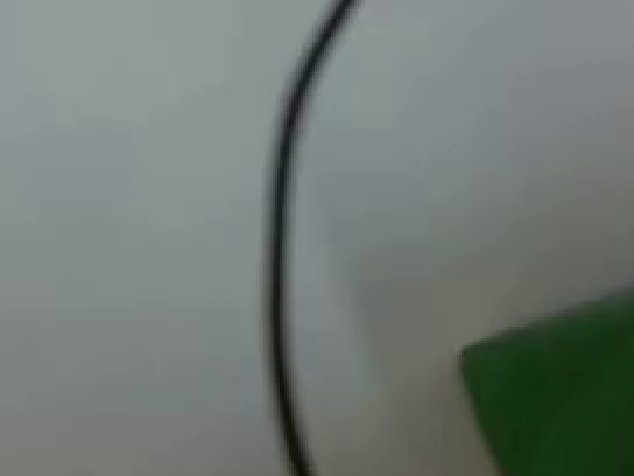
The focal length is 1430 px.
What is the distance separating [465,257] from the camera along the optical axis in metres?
0.178

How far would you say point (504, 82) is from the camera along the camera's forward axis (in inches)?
7.33

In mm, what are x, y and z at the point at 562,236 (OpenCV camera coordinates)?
(31, 0, 184)

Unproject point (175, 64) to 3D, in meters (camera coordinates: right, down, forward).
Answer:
(-0.017, -0.021, 0.170)

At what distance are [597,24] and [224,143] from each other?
0.183ft

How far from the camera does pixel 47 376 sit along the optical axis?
0.155 meters

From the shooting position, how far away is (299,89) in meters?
0.175

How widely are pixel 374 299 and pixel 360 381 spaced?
10 millimetres

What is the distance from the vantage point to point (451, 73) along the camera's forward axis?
0.184m

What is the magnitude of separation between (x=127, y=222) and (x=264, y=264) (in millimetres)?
17

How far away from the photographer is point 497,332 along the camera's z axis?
0.177 m

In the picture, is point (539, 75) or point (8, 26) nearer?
point (8, 26)

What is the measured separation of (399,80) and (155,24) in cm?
3.2

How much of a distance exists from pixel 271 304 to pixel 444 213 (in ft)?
0.086

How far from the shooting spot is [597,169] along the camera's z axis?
0.188 metres

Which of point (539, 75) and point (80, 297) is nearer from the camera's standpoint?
point (80, 297)

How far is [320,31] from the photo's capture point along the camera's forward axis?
178mm

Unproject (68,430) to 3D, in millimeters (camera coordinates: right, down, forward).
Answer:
(-27, 21, 155)

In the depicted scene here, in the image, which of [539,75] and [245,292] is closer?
[245,292]

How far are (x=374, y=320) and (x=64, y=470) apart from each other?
0.042m

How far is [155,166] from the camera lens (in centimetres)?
16.6
